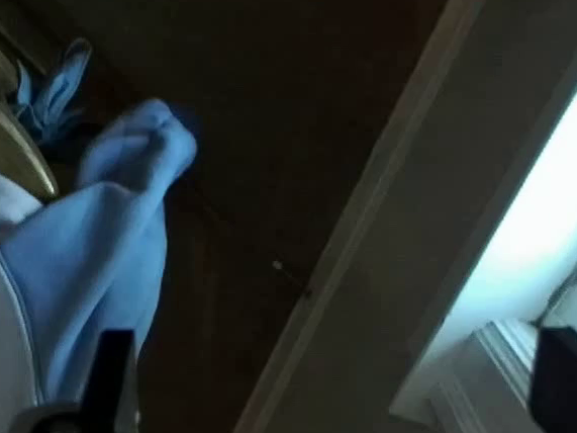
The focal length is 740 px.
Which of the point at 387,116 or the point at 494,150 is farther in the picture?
the point at 387,116

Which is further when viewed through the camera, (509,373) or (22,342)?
(509,373)

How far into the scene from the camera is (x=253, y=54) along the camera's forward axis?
1.113 m

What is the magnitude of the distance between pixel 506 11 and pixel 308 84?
29.8 cm

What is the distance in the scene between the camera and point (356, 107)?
1158 millimetres

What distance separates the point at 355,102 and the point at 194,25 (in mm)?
268

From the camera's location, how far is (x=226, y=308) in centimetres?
126.0

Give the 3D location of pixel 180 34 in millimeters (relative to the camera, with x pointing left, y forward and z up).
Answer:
(160, 1090, 265)

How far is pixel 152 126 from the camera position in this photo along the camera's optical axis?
657mm

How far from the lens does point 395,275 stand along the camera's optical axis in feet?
3.270

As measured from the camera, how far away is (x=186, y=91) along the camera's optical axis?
112.1 cm

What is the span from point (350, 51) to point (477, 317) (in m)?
0.546

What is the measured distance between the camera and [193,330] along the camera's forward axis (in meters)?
1.269

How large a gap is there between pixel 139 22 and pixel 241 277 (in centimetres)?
44.0

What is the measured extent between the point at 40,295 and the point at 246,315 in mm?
838

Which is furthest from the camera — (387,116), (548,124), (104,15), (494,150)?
(387,116)

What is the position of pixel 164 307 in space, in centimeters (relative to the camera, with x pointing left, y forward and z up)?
(21.3, 124.7, -15.5)

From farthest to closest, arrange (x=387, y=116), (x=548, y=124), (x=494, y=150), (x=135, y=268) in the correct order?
(x=387, y=116) > (x=494, y=150) > (x=548, y=124) > (x=135, y=268)

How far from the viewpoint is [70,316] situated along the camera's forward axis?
0.436 meters

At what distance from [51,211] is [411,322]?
548 millimetres

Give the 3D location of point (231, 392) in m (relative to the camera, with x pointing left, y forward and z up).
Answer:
(0.103, 1.321, -0.317)

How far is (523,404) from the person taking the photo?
0.624m

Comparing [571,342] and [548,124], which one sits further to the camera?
[548,124]
